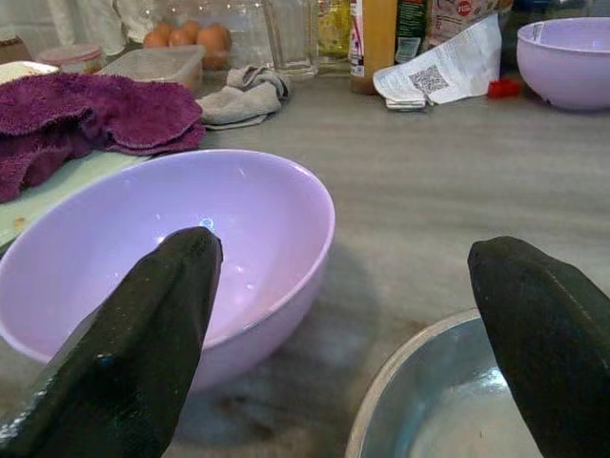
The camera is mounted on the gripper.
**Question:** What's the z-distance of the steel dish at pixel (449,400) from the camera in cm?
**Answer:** The camera is 14.4 centimeters from the steel dish at pixel (449,400).

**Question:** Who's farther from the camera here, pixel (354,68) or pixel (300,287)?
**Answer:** pixel (354,68)

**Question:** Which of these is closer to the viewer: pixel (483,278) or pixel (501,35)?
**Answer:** I'd say pixel (483,278).

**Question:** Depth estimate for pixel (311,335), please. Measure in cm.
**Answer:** About 18.8 centimeters from the camera.

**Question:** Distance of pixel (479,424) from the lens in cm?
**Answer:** About 14.0 centimeters from the camera.

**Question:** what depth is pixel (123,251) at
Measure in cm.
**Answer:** Pixel (123,251) sits about 20.7 centimeters away.

